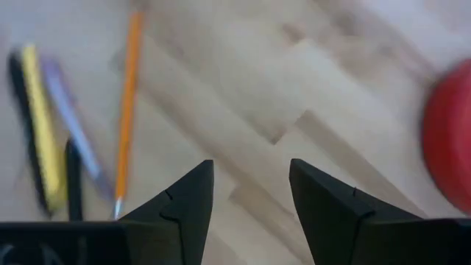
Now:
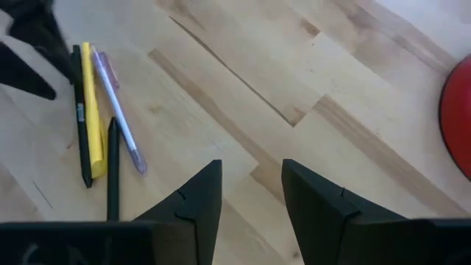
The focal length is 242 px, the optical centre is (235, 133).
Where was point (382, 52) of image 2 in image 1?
[367, 62]
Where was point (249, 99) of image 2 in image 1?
[226, 115]
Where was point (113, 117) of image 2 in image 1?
[69, 139]
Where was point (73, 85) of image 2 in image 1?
[18, 99]
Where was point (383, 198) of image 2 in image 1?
hidden
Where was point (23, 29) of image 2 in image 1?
moved
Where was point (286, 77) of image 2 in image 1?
[266, 90]
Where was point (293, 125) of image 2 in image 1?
[273, 143]
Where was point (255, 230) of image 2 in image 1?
[236, 255]
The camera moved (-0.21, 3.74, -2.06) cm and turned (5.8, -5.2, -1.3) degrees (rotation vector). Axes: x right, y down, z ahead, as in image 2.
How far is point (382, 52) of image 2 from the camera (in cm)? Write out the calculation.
In image 1: (367, 62)
Lens distortion: small
Corrected for the turn = (367, 62) rotated by (-5.8, 5.2, 1.3) degrees = (395, 88)
Disparity in y = 88 - 52 = 36 px
Pixels from centre = 88 - 133 = -45 px
Depth = (focal length × move down - pixels from centre × move ahead) / disparity = (242 × 3.74 - (-45) × (-2.06)) / 36 = (905.08 - 92.7) / 36 = 812.38 / 36 = 22.6 cm
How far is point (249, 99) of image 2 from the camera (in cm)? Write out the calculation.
In image 1: (226, 115)
Lens distortion: small
Corrected for the turn = (226, 115) rotated by (-5.8, 5.2, 1.3) degrees = (248, 140)
Disparity in y = 140 - 99 = 41 px
Pixels from centre = 140 - 133 = 7 px
Depth = (focal length × move down - pixels from centre × move ahead) / disparity = (242 × 3.74 - 7 × (-2.06)) / 41 = (905.08 - (-14.42)) / 41 = 919.5 / 41 = 22.4 cm
